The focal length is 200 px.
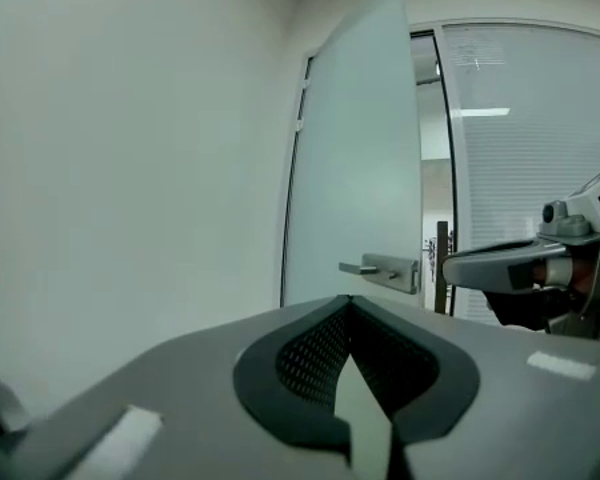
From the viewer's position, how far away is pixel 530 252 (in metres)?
0.090

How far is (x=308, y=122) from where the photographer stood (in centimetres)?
100.7

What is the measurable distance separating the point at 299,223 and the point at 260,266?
1.074ft

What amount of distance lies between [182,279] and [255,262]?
0.391 metres

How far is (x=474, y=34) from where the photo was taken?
45.1cm

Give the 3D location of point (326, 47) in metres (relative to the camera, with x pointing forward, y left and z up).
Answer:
(0.888, -0.096, 1.165)

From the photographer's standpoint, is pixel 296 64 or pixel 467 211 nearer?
pixel 467 211

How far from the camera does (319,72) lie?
940mm

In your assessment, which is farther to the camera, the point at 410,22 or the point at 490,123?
the point at 410,22

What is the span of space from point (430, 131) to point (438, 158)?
0.140 metres

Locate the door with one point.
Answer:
(354, 160)

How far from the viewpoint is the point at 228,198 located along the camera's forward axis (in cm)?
103.1

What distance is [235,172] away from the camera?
41.05 inches

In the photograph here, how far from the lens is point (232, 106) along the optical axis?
3.118 feet

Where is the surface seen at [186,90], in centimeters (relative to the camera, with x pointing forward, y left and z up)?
(74.3, 56.4, 64.8)

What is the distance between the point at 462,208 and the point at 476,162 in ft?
0.713

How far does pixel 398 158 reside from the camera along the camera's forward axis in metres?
0.402

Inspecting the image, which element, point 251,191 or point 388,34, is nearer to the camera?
point 388,34
